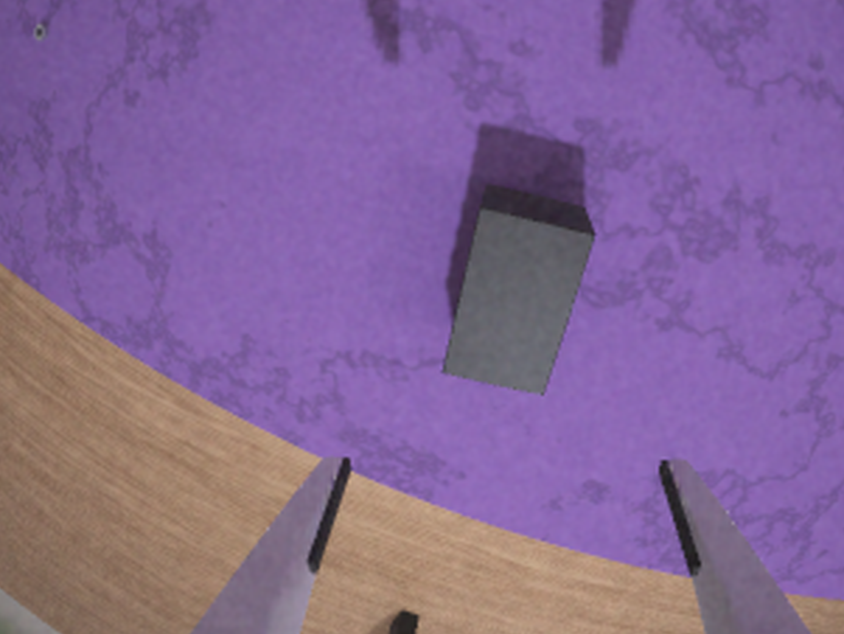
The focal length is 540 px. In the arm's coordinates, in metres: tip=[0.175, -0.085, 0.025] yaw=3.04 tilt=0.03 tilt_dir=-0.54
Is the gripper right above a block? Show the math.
Block: pixel (517, 290)
Spot straight below the gripper: (513, 305)
Error right in the picture ~ 0.001 m
Error up in the picture ~ 0.007 m
Picture right, in the arm's axes = (cos(yaw), sin(yaw)) = (cos(3.04), sin(3.04)) = (-0.995, 0.101)
Picture up, in the arm's axes = (-sin(yaw), cos(yaw)) = (-0.101, -0.995)
Move = error right * picture right + error up * picture up = 0.001 * (-0.995, 0.101) + 0.007 * (-0.101, -0.995) = (-0.002, -0.007) m
New position = tip + move = (0.175, -0.085) + (-0.002, -0.007) = (0.173, -0.092) m
Distance to move = sqrt((-0.002)**2 + (-0.007)**2) = 0.007 m
Lined up (within 0.02 m)? 0.007 < 0.02, so yes
